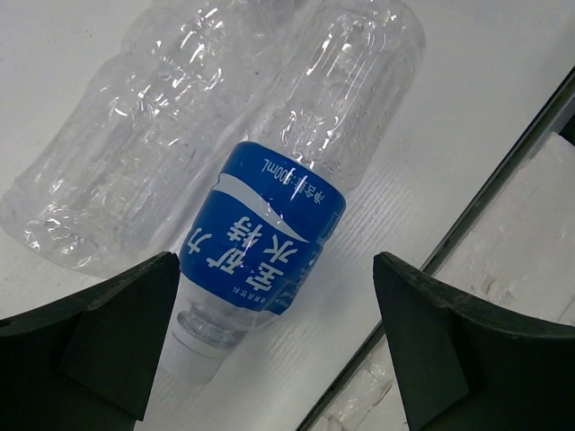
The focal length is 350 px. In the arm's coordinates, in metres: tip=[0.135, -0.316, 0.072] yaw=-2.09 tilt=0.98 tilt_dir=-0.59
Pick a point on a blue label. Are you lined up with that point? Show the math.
Blue label: at (265, 242)
Going straight down, the gripper lands at: (275, 258)
Gap right in the picture ≈ -0.004 m
Gap up in the picture ≈ 0.007 m
Picture right, in the arm's axes = (cos(yaw), sin(yaw)) = (cos(-2.09), sin(-2.09)) = (-0.496, -0.868)
Picture up, in the arm's axes = (-sin(yaw), cos(yaw)) = (0.868, -0.496)
Move = gap right × picture right + gap up × picture up = -0.004 × (-0.496, -0.868) + 0.007 × (0.868, -0.496) = (0.008, 0.000) m
Goal = tip + move = (0.135, -0.316) + (0.008, 0.000) = (0.143, -0.316) m
Distance to move = √(0.008² + 0.000²) = 0.008 m
Lined up (within 0.02 m)? 0.008 < 0.02, so yes
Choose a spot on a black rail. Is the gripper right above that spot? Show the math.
Black rail: at (490, 193)
Going straight down, the gripper lands at: (275, 258)
Gap right in the picture ≈ 0.145 m
Gap up in the picture ≈ 0.040 m
Picture right, in the arm's axes = (cos(yaw), sin(yaw)) = (cos(-2.09), sin(-2.09)) = (-0.496, -0.868)
Picture up, in the arm's axes = (-sin(yaw), cos(yaw)) = (0.868, -0.496)
Move = gap right × picture right + gap up × picture up = 0.145 × (-0.496, -0.868) + 0.040 × (0.868, -0.496) = (-0.037, -0.146) m
Goal = tip + move = (0.135, -0.316) + (-0.037, -0.146) = (0.098, -0.462) m
Distance to move = √((-0.037)² + (-0.146)²) = 0.151 m
Lined up (within 0.02 m)? 0.151 ≥ 0.02, so no
